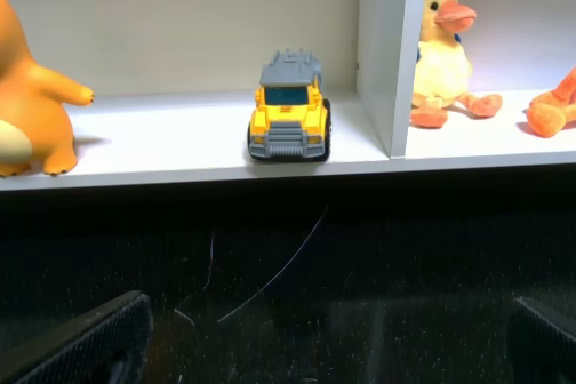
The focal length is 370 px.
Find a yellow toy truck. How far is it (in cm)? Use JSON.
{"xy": [288, 132], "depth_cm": 26.5}
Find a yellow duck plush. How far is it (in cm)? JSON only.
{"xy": [444, 69], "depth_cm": 34.0}
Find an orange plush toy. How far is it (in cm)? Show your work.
Pixel: (12, 93)
Edges: (20, 25), (20, 173)
Span in pixels = 173 − 25 = 148 px
Actual span ≈ 10.7 cm
Depth = focal length × actual span ÷ span in pixels = 370 × 10.7 ÷ 148 = 26.7 cm
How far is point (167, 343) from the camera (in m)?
0.272
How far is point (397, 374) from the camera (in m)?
0.249
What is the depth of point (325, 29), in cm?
42.6
